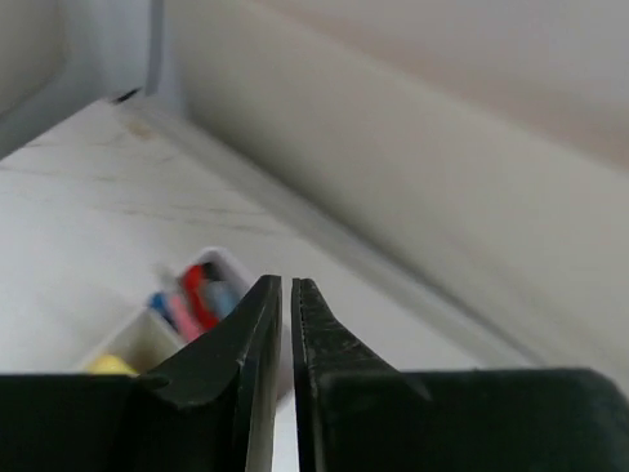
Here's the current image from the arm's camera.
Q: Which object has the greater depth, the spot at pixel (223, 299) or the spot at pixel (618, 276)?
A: the spot at pixel (618, 276)
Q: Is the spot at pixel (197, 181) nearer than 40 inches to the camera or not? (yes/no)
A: yes
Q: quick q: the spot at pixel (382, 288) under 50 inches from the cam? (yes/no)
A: yes
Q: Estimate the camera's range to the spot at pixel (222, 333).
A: roughly 3.9 inches
